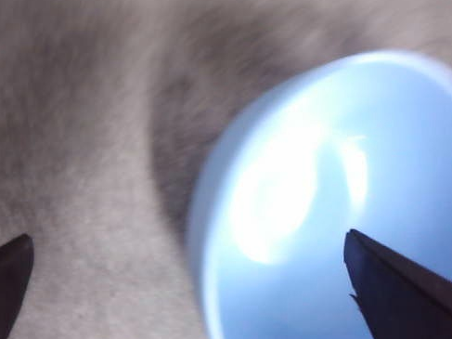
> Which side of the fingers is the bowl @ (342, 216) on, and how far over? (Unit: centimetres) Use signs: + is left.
-7.2
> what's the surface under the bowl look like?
It's a dull grey-brown surface, maybe stone or concrete, and it's out of focus.
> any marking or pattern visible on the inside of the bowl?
No print visible, just bright white glare
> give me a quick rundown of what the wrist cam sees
A shiny light blue bowl fills much of the right side, with strong light reflecting off its inside. It's on a mottled grey-brown surface, and dark gripper fingertips show at the lower left and lower right. The whole image is blurry.
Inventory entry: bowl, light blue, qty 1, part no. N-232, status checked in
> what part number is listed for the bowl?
The part number listed is N-232.
